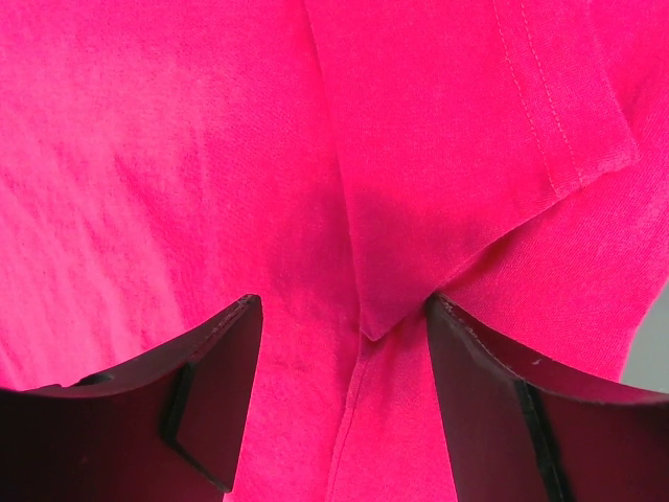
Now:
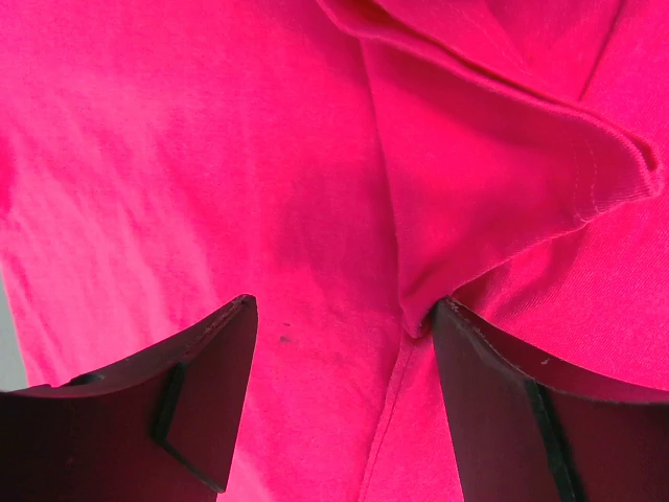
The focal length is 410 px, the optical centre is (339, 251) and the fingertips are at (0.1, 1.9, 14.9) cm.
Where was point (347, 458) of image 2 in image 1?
[311, 464]
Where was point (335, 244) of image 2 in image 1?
[290, 246]
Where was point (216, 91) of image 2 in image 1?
[170, 100]
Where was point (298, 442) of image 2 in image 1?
[262, 450]
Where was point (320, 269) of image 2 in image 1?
[276, 272]
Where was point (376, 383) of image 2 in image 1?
[335, 386]
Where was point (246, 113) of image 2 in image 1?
[198, 121]
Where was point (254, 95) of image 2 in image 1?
[205, 103]
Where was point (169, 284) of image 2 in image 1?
[130, 295]
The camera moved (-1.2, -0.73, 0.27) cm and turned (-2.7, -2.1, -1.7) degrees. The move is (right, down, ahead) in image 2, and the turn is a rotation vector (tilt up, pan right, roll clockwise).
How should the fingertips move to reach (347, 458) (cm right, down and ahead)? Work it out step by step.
Match in image 1: (311, 464)
Lens distortion: small
Without the rotation = (311, 464) rotated by (2.7, 2.1, 1.7) degrees = (321, 439)
Disparity in x = 321 - 347 = -26 px
Pixels from centre = 321 - 339 = -18 px
Depth = (focal length × move right - pixels from centre × move ahead) / disparity = (410 × (-1.2) - (-18) × 0.27) / (-26) = (-492 - (-4.86)) / (-26) = -487.14 / (-26) = 18.7 cm
Right of the camera = (x - centre x) × depth / focal length = (347 - 339) × 18.7 / 410 = 0.4 cm
Down from the camera = (y - centre y) × depth / focal length = (458 - 251) × 18.7 / 410 = 9.4 cm
From the fingertips = (right, down, depth) - fingertips = (0.4, 9.4, 18.7) - (0.1, 1.9, 14.9) = (0.3, 7.5, 3.8) cm
Would closing now pinch that exact spot? no
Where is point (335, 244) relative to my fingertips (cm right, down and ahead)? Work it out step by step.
Match in image 1: (290, 246)
Lens distortion: small
Without the rotation = (290, 246) rotated by (2.7, 2.1, 1.7) degrees = (306, 225)
Disparity in x = 306 - 335 = -29 px
Pixels from centre = 306 - 339 = -33 px
Depth = (focal length × move right - pixels from centre × move ahead) / disparity = (410 × (-1.2) - (-33) × 0.27) / (-29) = (-492 - (-8.91)) / (-29) = -483.09 / (-29) = 16.7 cm
Right of the camera = (x - centre x) × depth / focal length = (335 - 339) × 16.7 / 410 = -0.2 cm
Down from the camera = (y - centre y) × depth / focal length = (244 - 251) × 16.7 / 410 = -0.3 cm
From the fingertips = (right, down, depth) - fingertips = (-0.2, -0.3, 16.7) - (0.1, 1.9, 14.9) = (-0.3, -2.2, 1.8) cm
Would closing now pinch that exact spot? no
